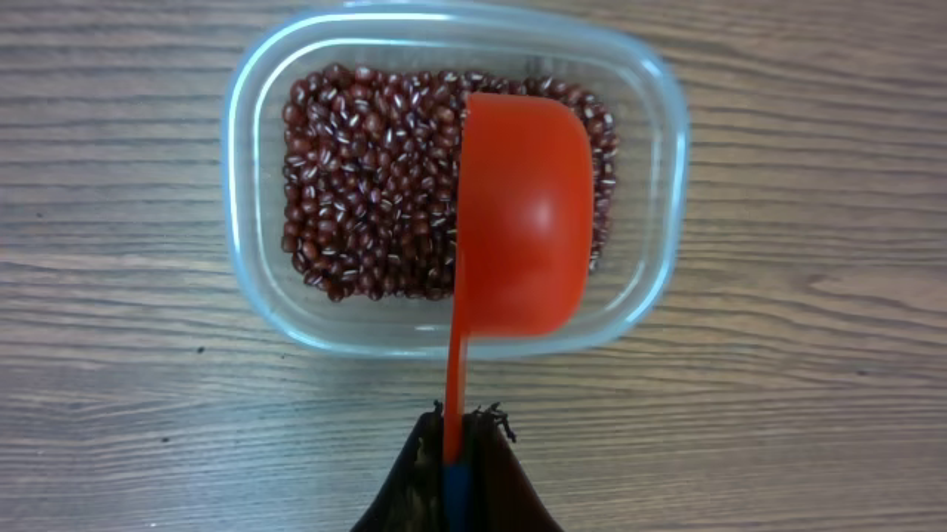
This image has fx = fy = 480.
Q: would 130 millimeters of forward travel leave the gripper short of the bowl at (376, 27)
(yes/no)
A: No.
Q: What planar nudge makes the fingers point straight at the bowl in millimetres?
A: left by 30, then up by 76
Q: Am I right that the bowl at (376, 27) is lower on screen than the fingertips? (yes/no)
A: No.
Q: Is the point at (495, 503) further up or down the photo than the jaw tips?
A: Down.
